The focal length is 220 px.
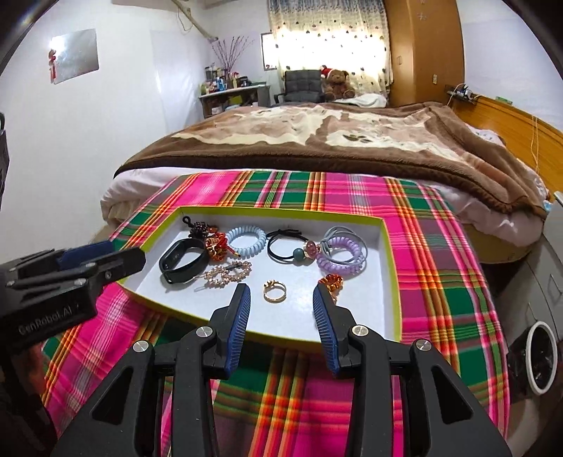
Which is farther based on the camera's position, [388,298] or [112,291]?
[112,291]

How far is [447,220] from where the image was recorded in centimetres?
25.8

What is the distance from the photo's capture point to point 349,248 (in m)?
0.24

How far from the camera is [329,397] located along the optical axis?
0.13 meters

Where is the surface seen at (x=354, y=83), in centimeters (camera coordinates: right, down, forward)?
(85.1, -174.1, 192.0)

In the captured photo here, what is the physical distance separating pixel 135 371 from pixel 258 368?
121 mm

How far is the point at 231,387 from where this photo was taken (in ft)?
0.45

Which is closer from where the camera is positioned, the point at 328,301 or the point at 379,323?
the point at 328,301

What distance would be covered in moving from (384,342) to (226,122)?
4.052 feet

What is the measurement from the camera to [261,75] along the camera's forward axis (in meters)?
2.10

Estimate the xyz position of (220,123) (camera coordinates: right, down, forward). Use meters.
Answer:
(-0.316, -0.599, 1.016)

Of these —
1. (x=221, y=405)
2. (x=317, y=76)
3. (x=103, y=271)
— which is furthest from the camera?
(x=317, y=76)

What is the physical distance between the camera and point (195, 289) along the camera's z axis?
0.697ft

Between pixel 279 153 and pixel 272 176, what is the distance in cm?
16.6

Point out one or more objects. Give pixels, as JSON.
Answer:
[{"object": "black band", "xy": [183, 260]}, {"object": "gold ring", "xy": [274, 291]}, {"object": "fuzzy brown blanket", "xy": [352, 151]}, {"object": "lilac tie", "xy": [340, 255]}]

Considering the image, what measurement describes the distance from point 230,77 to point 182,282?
2776 mm

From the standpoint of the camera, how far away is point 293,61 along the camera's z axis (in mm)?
1933

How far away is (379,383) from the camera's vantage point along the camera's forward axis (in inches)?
1.94
